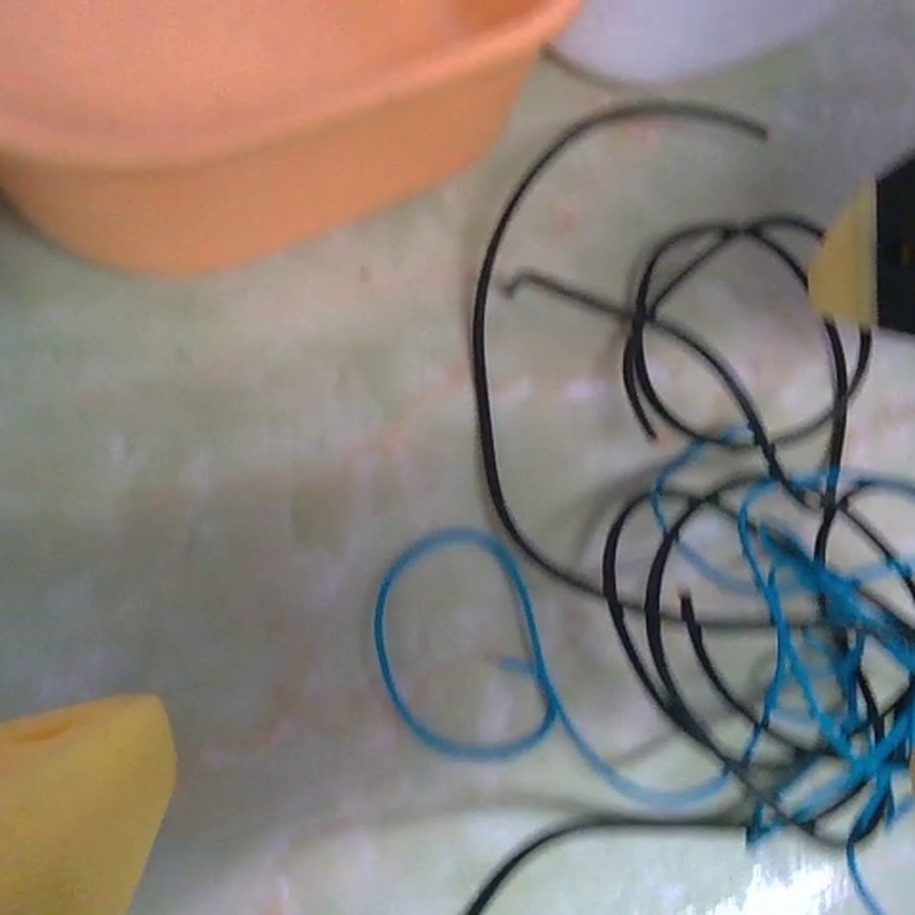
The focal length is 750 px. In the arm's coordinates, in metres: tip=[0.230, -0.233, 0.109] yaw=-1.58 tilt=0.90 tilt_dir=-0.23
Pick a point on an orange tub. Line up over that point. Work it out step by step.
Orange tub: at (172, 162)
Going straight down, the gripper lands at: (436, 712)
Gap right in the image ≈ -0.064 m
Gap up in the image ≈ 0.091 m
Image right, in the arm's axes = (cos(yaw), sin(yaw)) = (cos(-1.58), sin(-1.58)) = (-0.009, -1.000)
Image up, in the arm's axes = (-sin(yaw), cos(yaw)) = (1.000, -0.009)
Move = gap right × image right + gap up × image up = -0.064 × (-0.009, -1.000) + 0.091 × (1.000, -0.009) = (0.092, 0.063) m
Goal = tip + move = (0.230, -0.233) + (0.092, 0.063) = (0.322, -0.170) m
Distance to move = √(0.092² + 0.063²) = 0.112 m
Lined up to begin with (within 0.02 m)? 0.112 ≥ 0.02, so no
